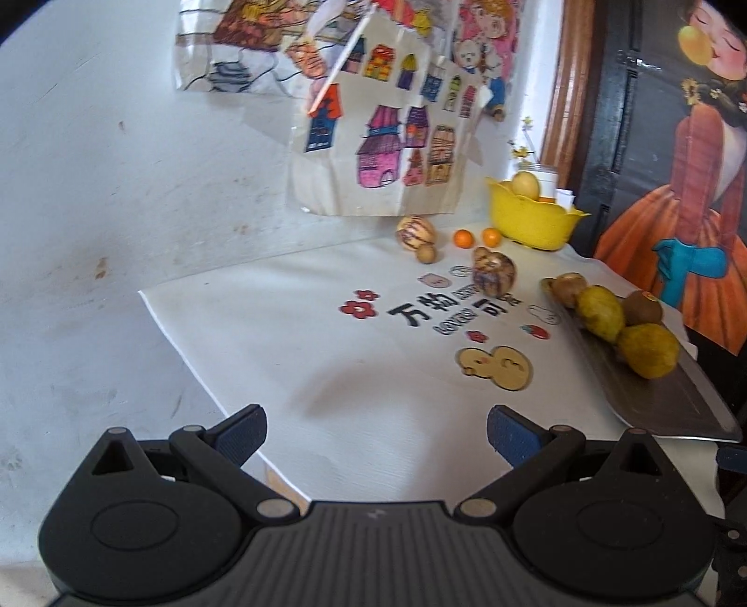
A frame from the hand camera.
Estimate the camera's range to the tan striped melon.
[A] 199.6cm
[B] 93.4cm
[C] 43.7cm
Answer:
[C] 43.7cm
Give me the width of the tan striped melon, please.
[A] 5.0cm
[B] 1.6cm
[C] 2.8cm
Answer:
[A] 5.0cm
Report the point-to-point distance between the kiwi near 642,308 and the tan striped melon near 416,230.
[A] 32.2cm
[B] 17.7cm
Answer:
[A] 32.2cm
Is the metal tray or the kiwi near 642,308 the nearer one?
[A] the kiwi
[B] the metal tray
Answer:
[B] the metal tray
